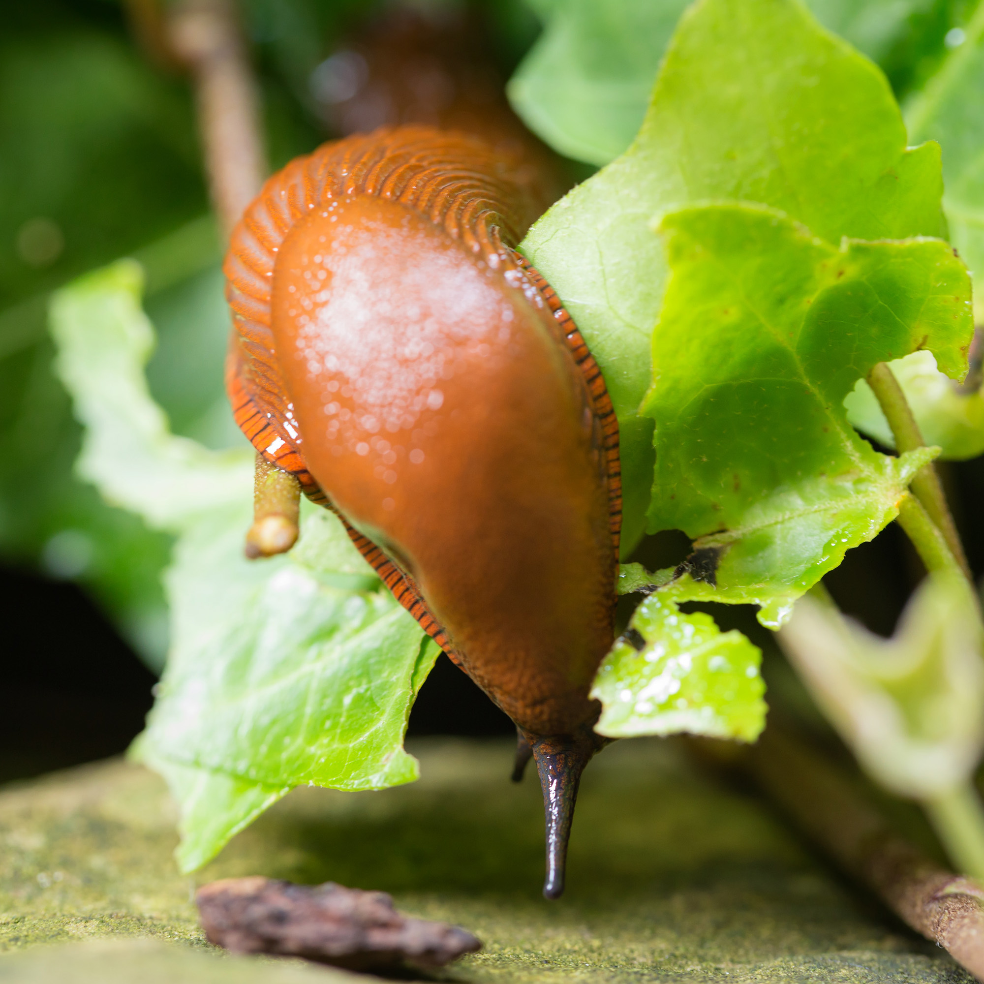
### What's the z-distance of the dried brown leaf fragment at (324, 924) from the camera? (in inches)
3.6in

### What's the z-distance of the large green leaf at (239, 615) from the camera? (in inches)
5.0in

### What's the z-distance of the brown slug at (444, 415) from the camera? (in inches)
3.6in

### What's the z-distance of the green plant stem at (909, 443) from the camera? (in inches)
4.1in

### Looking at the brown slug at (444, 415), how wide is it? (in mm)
25mm

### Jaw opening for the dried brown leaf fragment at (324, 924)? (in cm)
0.5cm

